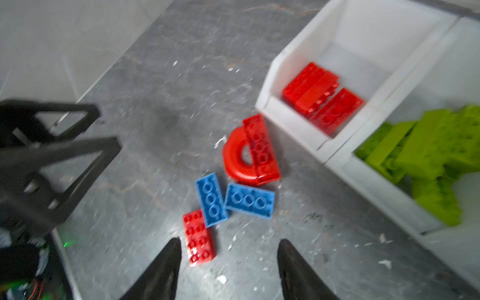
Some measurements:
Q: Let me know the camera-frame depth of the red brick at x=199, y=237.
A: 23.2 centimeters or so.
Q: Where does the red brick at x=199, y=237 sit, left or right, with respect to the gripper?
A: My answer: left.
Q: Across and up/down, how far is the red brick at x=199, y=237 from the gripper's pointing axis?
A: It's 4.0 centimeters left and 11.8 centimeters down.
